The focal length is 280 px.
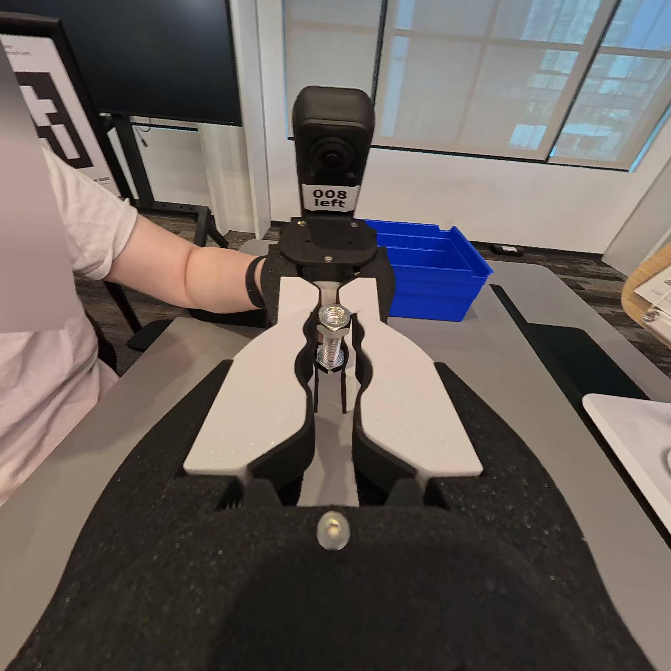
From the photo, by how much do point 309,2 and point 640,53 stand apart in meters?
2.399

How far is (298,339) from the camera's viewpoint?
4.10 inches

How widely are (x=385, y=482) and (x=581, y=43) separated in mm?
3383

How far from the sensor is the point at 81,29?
1160 mm

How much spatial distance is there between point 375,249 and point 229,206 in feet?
9.201

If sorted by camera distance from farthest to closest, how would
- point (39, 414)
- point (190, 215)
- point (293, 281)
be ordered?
point (190, 215) → point (39, 414) → point (293, 281)

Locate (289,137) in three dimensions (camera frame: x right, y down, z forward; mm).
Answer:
(-394, -1697, 2412)

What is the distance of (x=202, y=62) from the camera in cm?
120.3

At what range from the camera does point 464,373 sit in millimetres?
396

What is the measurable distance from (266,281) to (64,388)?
1.035 ft

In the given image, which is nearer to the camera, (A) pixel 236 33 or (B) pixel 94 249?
(B) pixel 94 249

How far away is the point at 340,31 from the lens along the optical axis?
2058 millimetres

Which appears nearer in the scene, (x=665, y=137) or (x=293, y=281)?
(x=293, y=281)

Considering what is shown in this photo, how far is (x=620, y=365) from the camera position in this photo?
16.90 inches

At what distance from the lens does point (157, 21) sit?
113.5 centimetres

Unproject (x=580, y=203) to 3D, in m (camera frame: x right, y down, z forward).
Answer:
(2.237, -1.207, 2.569)

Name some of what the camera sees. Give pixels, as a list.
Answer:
- windows [508, 80]

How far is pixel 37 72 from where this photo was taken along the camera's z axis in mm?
503
